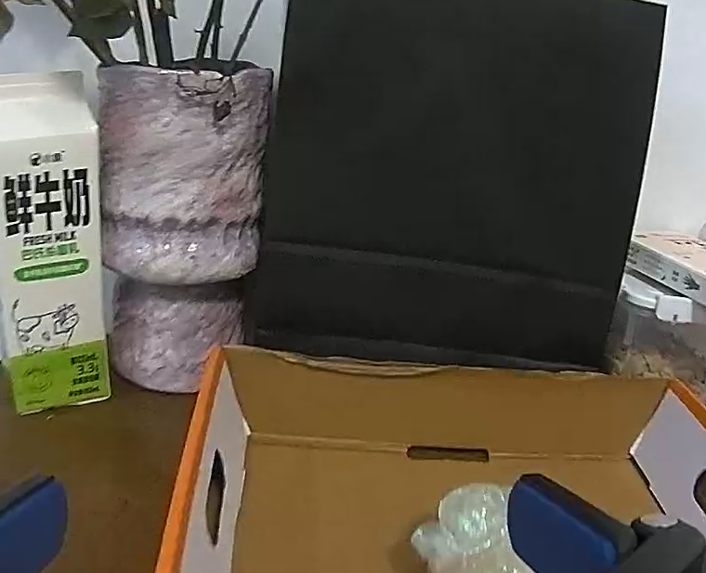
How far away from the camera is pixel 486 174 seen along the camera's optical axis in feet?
1.50

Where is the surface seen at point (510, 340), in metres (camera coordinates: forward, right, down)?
(0.491, 0.114, 0.038)

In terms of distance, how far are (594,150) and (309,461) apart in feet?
0.92

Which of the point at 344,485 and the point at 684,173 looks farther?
the point at 684,173

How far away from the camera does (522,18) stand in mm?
422

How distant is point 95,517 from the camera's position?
36.7 cm

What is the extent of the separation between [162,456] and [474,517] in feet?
0.71

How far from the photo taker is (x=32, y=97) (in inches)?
16.18

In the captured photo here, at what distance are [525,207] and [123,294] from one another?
0.30m

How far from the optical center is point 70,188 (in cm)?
42.1

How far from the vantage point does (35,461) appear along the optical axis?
0.41 metres

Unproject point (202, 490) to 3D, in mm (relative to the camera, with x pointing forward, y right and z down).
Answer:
(322, -72, 99)

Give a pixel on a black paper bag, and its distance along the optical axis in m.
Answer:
(450,182), 0.459 m

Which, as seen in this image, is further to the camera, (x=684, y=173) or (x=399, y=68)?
(x=684, y=173)

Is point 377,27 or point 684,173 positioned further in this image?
point 684,173

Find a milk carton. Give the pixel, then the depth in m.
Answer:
[45, 257], 0.425 m

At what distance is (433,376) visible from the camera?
45.1 cm

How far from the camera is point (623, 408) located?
1.556 feet

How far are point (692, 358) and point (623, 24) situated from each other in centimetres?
26.0
